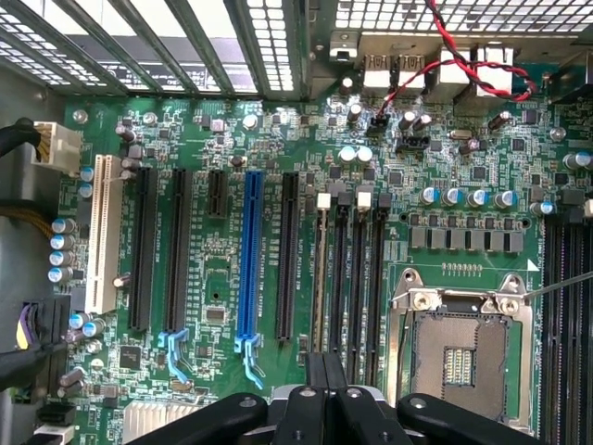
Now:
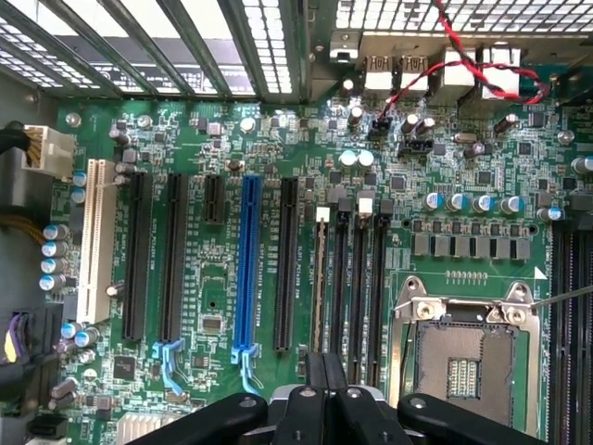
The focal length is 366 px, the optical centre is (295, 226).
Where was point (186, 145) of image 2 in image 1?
[190, 141]
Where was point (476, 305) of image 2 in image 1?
[471, 296]
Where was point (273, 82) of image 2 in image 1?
[275, 80]
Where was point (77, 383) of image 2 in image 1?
[84, 372]
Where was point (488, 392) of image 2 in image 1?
[483, 380]
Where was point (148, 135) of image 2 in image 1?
[153, 132]
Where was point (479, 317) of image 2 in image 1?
[474, 308]
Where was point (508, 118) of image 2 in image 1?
[502, 115]
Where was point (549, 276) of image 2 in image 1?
[542, 268]
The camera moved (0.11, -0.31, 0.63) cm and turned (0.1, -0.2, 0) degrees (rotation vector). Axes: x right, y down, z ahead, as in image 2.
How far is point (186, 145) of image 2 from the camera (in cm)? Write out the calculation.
Same point in image 1: (190, 141)
Lens distortion: small
Corrected for the turn = (190, 141) rotated by (-0.1, 0.2, 0) degrees = (191, 142)
Shift in x = 191 - 186 = 5 px, too small to triangulate
Depth ≈ 20.4 cm
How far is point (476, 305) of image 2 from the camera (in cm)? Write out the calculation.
Same point in image 1: (471, 296)
Lens distortion: small
Corrected for the turn = (471, 296) rotated by (-0.1, 0.2, 0) degrees = (473, 297)
Shift in y = 297 - 305 = -8 px, too small to triangulate
Depth ≈ 19.0 cm
